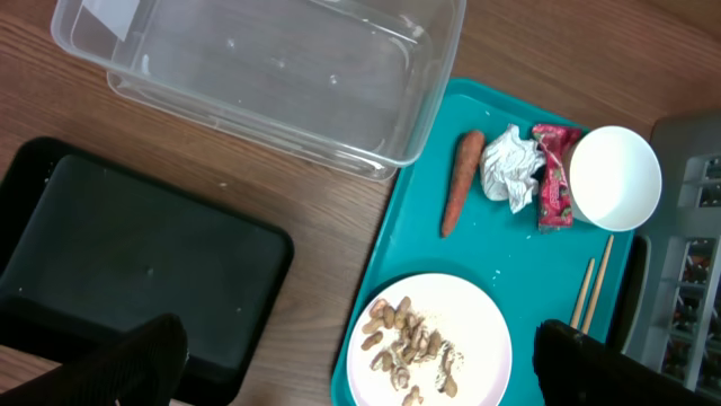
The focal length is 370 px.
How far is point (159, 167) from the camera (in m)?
0.386
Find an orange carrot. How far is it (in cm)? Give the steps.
Location: (471, 144)
Edges: (447, 235), (475, 131)
Size in pixels = sqrt((475 - 447)**2 + (235 - 131)**2) = 108 px
Real size ~ 12.1 cm
Depth = focal length * real size / size in pixels = 370 * 12.1 / 108 = 41.5 cm
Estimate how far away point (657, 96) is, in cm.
48.6
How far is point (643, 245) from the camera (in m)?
0.442
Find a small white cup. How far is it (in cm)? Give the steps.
Location: (612, 167)
Edges: (604, 126), (623, 231)
Size in pixels = sqrt((623 - 604)**2 + (231 - 126)**2) = 107 px
Real size ~ 12.0 cm
Depth = focal length * real size / size in pixels = 370 * 12.0 / 107 = 41.5 cm
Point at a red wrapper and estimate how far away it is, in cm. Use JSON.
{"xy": [557, 137], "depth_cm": 42.1}
